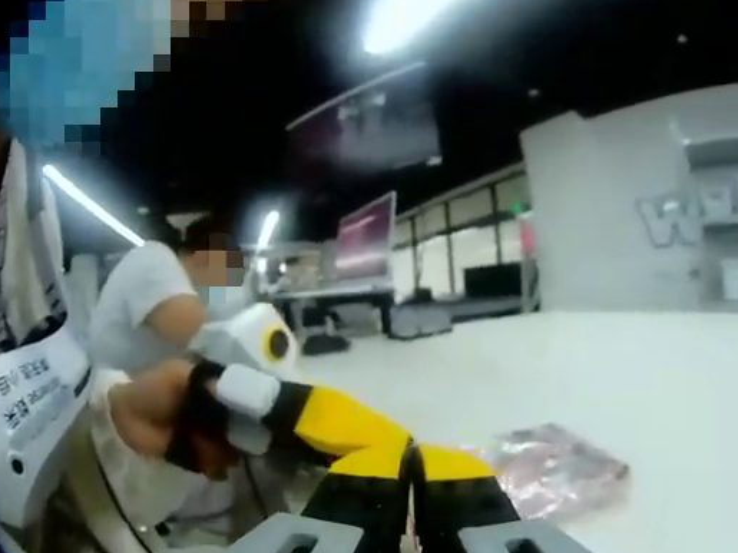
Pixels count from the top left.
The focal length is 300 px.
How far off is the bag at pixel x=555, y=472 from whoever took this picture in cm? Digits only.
11.4
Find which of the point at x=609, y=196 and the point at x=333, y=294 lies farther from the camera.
point at x=609, y=196
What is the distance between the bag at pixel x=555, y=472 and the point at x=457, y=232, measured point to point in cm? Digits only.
466.7
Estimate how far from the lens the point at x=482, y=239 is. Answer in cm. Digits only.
415.7
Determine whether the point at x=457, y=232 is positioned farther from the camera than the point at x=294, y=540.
yes
